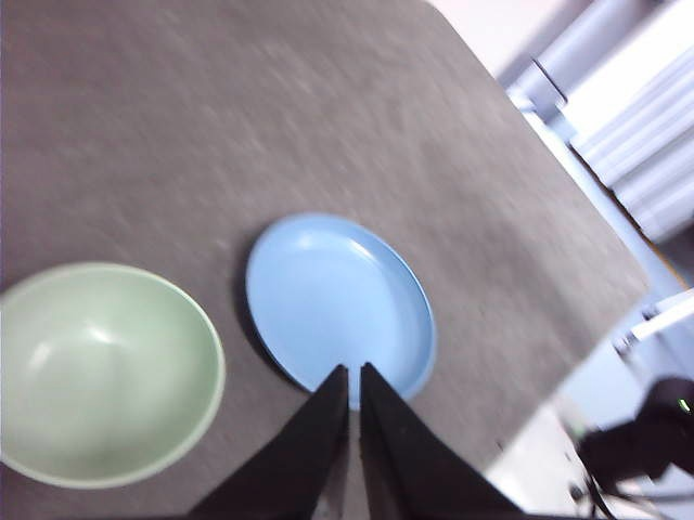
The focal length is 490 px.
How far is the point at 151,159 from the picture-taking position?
0.46m

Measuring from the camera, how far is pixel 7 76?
42.4 cm

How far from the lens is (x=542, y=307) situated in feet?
2.27

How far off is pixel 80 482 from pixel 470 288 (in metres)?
0.47

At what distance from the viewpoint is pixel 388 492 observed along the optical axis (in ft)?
0.26

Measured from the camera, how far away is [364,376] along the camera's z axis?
0.11 metres

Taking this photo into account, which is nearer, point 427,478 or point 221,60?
point 427,478

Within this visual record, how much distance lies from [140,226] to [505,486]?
0.41m

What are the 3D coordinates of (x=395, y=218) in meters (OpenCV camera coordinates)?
(0.051, -0.054, 0.620)

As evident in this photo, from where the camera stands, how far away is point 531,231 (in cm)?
79.8

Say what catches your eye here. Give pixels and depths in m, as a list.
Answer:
- green bowl (102, 373): 0.335 m

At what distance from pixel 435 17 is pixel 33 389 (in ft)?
3.56

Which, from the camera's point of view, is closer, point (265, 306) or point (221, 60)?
point (265, 306)

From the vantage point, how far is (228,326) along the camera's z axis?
0.41 metres

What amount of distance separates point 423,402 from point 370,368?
1.250ft

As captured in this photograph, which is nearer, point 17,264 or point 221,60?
point 17,264

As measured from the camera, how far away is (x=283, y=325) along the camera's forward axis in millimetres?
431

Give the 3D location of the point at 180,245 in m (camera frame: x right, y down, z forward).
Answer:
(-0.151, -0.013, 0.427)
